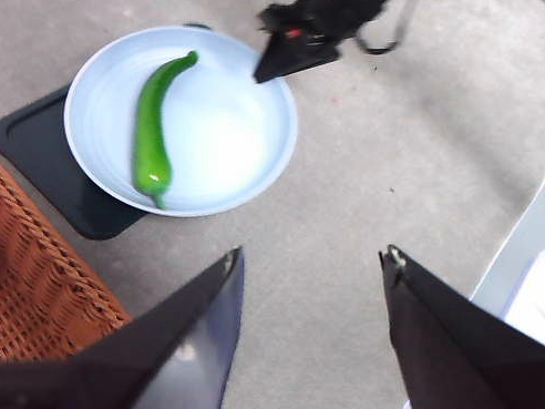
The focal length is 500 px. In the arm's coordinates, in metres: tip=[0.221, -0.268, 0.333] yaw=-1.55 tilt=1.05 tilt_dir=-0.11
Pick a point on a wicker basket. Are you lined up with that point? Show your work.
Wicker basket: at (47, 307)
Where the gripper would land, going straight down: below the picture
Offset right in the picture ≈ -0.146 m
Offset up in the picture ≈ 0.101 m
Picture right, in the arm's axes = (cos(yaw), sin(yaw)) = (cos(-1.55), sin(-1.55)) = (0.021, -1.000)
Picture up, in the arm's axes = (-sin(yaw), cos(yaw)) = (1.000, 0.021)
Move = offset right × picture right + offset up × picture up = -0.146 × (0.021, -1.000) + 0.101 × (1.000, 0.021) = (0.098, 0.148) m
Target = tip + move = (0.221, -0.268) + (0.098, 0.148) = (0.319, -0.120) m
Distance to move = √(0.098² + 0.148²) = 0.178 m
Lined up (within 0.02 m)? 0.178 ≥ 0.02, so no
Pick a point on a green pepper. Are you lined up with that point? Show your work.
Green pepper: at (150, 166)
Where the gripper would land, going straight down: below the picture
Offset right in the picture ≈ -0.096 m
Offset up in the picture ≈ 0.232 m
Picture right, in the arm's axes = (cos(yaw), sin(yaw)) = (cos(-1.55), sin(-1.55)) = (0.021, -1.000)
Picture up, in the arm's axes = (-sin(yaw), cos(yaw)) = (1.000, 0.021)
Move = offset right × picture right + offset up × picture up = -0.096 × (0.021, -1.000) + 0.232 × (1.000, 0.021) = (0.230, 0.101) m
Target = tip + move = (0.221, -0.268) + (0.230, 0.101) = (0.451, -0.167) m
Distance to move = √(0.230² + 0.101²) = 0.251 m
Lined up (within 0.02 m)? 0.251 ≥ 0.02, so no
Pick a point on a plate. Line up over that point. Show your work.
Plate: at (229, 126)
Where the gripper would land, going straight down: below the picture
Offset right in the picture ≈ -0.030 m
Offset up in the picture ≈ 0.313 m
Picture right, in the arm's axes = (cos(yaw), sin(yaw)) = (cos(-1.55), sin(-1.55)) = (0.021, -1.000)
Picture up, in the arm's axes = (-sin(yaw), cos(yaw)) = (1.000, 0.021)
Move = offset right × picture right + offset up × picture up = -0.030 × (0.021, -1.000) + 0.313 × (1.000, 0.021) = (0.312, 0.037) m
Target = tip + move = (0.221, -0.268) + (0.312, 0.037) = (0.533, -0.231) m
Distance to move = √(0.312² + 0.037²) = 0.314 m
Lined up to begin with (within 0.02 m)? 0.314 ≥ 0.02, so no
